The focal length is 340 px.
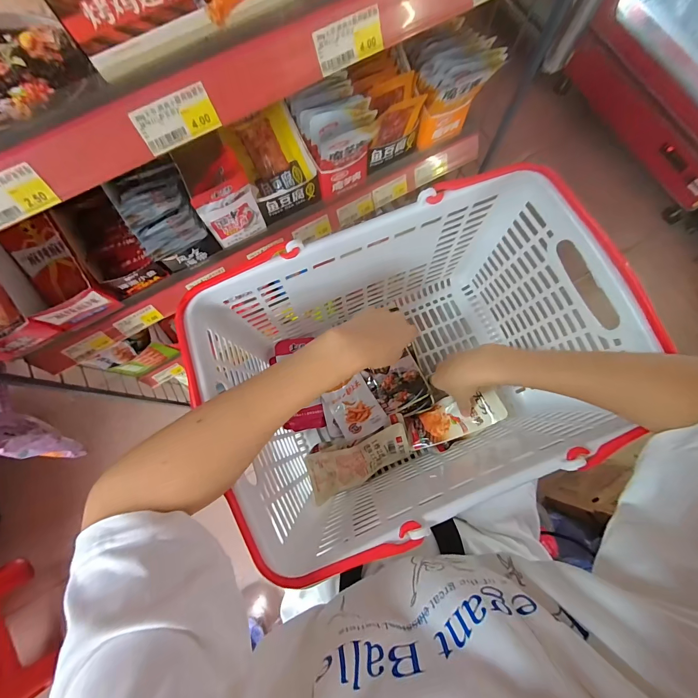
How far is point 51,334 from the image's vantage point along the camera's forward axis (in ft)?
1.459

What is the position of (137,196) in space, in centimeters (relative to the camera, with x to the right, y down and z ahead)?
(-25.2, -18.2, 40.5)

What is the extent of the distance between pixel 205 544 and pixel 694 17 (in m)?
1.709

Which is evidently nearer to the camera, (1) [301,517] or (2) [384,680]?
(2) [384,680]

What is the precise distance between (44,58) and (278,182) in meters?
0.277

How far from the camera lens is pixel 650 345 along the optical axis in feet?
1.105

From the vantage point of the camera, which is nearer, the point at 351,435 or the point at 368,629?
the point at 368,629

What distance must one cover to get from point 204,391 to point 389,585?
26.2 cm

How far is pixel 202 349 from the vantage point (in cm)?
35.4

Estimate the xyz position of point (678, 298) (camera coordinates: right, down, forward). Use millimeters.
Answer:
(1118, -172, 1157)

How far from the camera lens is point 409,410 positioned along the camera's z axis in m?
0.506

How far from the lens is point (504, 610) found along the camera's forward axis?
0.824 ft

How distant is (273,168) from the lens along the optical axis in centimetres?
46.7

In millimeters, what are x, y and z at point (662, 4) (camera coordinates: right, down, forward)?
(937, -1029, 1019)

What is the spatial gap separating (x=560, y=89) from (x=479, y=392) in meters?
1.381

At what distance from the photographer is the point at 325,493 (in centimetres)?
45.9

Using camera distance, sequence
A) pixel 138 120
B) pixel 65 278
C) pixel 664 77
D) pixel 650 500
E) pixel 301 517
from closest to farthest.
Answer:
pixel 138 120
pixel 650 500
pixel 301 517
pixel 65 278
pixel 664 77

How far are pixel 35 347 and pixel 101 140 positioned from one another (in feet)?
1.049

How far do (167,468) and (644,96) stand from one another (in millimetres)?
1562

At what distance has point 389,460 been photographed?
49.8cm

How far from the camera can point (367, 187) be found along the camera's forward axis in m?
0.514

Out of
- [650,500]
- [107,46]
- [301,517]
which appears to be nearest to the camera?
[107,46]
